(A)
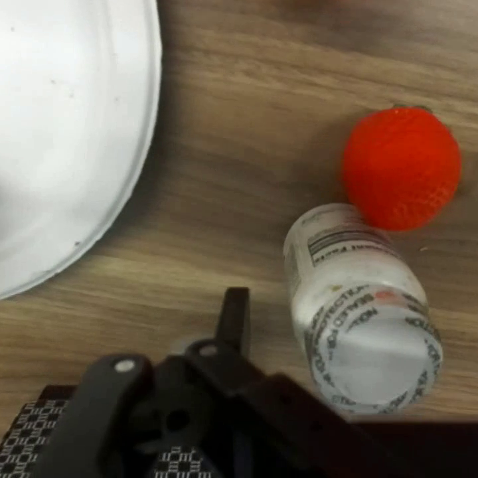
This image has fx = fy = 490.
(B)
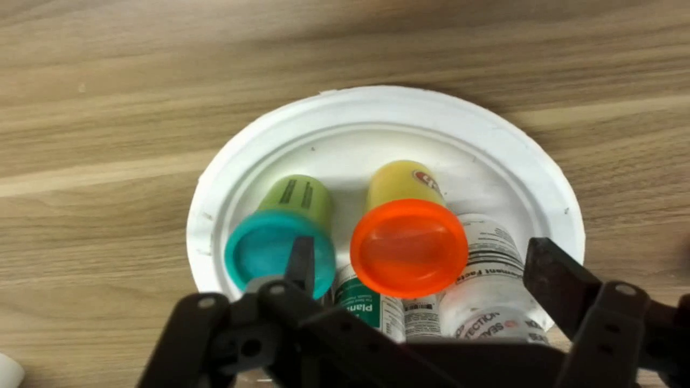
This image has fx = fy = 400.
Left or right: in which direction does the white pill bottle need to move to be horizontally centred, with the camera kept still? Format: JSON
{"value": "left"}
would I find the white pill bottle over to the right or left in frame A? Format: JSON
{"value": "right"}
